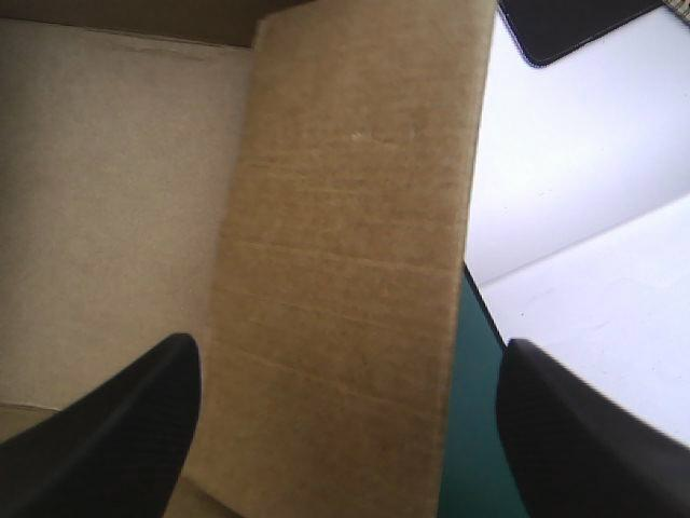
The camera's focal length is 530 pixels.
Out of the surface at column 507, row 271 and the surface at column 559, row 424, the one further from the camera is the surface at column 507, row 271.
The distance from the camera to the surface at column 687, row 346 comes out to 25 cm.
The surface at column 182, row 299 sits 25 cm from the camera.
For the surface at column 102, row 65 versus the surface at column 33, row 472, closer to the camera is the surface at column 33, row 472.
